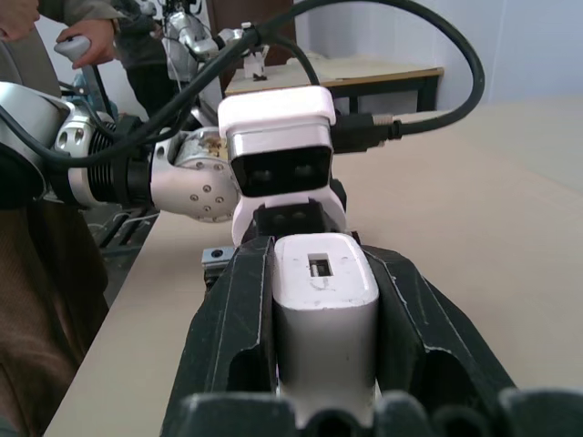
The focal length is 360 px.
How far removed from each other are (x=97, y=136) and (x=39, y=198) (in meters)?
0.069

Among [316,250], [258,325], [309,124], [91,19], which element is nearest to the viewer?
[258,325]

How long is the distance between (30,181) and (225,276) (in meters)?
0.240

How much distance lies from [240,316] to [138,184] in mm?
216

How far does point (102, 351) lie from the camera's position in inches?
8.99

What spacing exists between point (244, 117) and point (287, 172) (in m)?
0.033

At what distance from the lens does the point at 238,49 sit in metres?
0.168

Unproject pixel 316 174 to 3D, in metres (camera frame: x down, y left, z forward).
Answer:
(-0.021, -0.014, 0.172)

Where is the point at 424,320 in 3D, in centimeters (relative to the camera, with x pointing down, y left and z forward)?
(1.8, -2.4, 6.3)

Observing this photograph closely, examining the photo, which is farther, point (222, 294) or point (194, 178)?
point (194, 178)

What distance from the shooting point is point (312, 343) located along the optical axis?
2.86 inches

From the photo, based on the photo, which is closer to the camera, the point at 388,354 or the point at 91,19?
the point at 388,354

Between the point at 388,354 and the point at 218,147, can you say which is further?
the point at 218,147

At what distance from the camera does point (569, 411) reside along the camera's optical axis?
0.048 m

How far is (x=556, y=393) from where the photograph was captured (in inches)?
1.95

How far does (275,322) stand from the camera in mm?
75

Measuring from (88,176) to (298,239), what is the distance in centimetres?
20.7

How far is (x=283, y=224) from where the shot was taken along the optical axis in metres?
0.182

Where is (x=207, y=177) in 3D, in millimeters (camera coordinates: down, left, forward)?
(-27, 53, 245)

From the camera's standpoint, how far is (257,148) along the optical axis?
14.9cm

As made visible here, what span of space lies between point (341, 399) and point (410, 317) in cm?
2.8

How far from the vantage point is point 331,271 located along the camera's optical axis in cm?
8.1

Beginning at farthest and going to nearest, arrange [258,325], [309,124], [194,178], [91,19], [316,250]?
[91,19] > [194,178] > [309,124] > [316,250] > [258,325]
